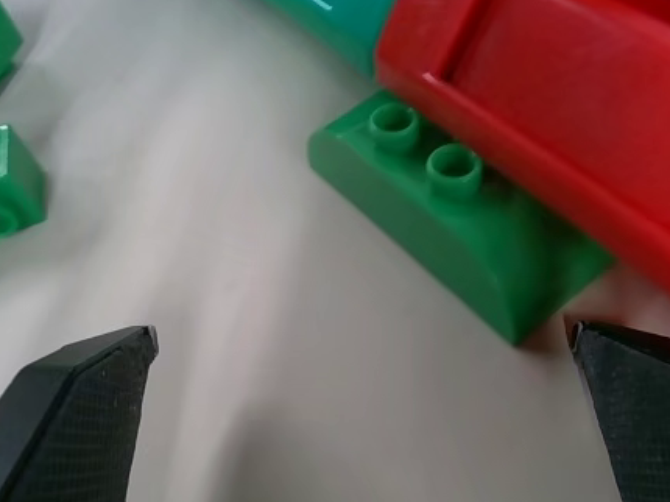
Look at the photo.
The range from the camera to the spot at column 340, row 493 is 10.0 cm.
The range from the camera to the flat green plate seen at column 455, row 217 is 10.3 cm.
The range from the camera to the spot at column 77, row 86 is 16.8 cm.
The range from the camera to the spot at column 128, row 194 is 14.3 cm.
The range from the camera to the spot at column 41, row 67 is 17.6 cm.
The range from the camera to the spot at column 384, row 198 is 11.8 cm.
